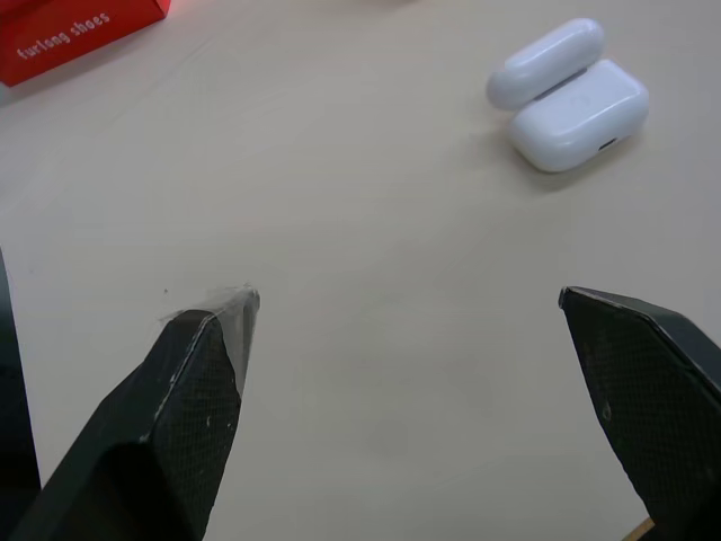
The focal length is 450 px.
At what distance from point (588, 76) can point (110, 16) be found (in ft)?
1.429

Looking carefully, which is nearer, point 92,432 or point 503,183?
point 92,432

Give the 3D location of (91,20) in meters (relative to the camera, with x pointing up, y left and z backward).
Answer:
(0.243, 0.250, -0.419)

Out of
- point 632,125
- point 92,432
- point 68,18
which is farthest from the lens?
point 68,18

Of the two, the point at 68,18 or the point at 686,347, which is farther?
the point at 68,18

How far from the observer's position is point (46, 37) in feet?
1.426

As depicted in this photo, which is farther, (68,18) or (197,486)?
(68,18)

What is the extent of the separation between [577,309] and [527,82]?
120mm

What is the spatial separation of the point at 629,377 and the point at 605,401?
0.010m

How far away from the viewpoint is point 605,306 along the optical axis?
84 millimetres

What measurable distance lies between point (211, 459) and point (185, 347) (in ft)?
0.063

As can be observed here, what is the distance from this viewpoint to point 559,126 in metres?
0.171

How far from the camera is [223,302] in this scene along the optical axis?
9.0cm

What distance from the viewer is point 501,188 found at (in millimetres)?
193

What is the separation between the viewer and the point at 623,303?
80mm

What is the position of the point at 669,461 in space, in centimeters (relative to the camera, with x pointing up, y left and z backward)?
(-2.8, -4.8, -6.7)

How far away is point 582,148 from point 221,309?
15.3cm

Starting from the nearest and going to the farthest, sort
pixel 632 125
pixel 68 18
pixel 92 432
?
pixel 92 432
pixel 632 125
pixel 68 18

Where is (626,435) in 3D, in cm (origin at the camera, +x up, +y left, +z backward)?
(-2.8, -4.8, -7.7)

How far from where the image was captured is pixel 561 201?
0.591 ft

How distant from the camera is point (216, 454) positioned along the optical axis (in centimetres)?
7.4

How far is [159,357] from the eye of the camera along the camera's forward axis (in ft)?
0.220

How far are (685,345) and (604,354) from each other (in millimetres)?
19
